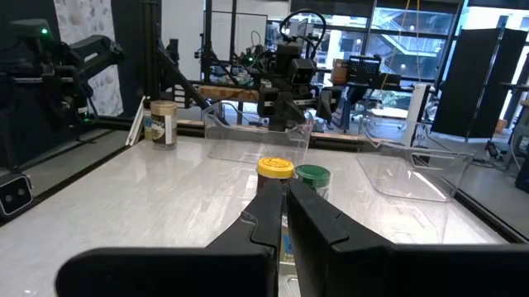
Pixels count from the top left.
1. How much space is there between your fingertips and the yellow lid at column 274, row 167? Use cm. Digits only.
22.5
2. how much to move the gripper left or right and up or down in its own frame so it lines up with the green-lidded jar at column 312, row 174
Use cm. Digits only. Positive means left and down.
-5.0, 8.9
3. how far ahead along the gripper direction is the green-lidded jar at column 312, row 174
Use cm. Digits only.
19.9
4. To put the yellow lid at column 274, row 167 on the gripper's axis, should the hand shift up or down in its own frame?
down
